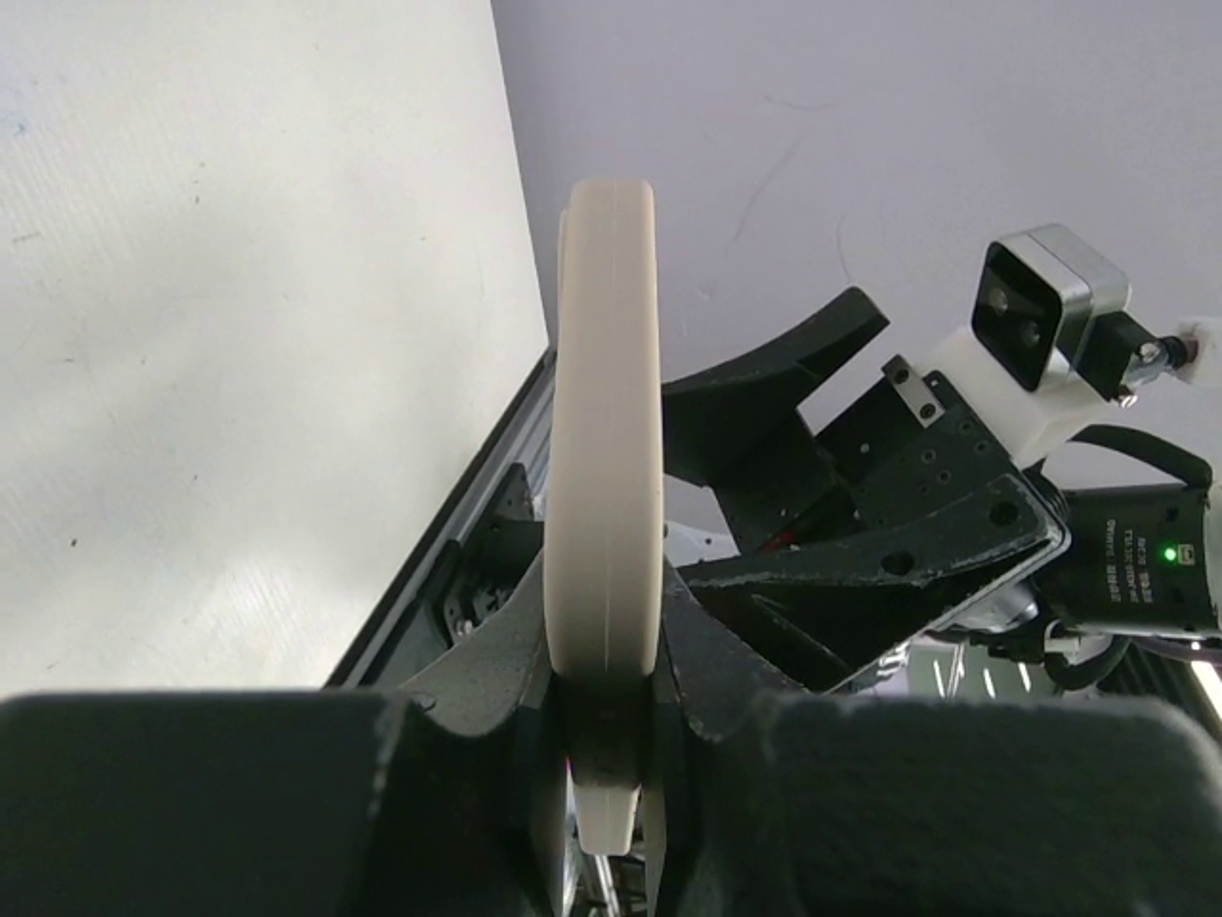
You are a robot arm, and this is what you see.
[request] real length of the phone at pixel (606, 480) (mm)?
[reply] It's 106 mm long.
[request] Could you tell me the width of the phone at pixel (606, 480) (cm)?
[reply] roughly 1.3 cm
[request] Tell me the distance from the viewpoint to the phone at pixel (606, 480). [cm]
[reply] The camera is 8.2 cm from the phone at pixel (606, 480).
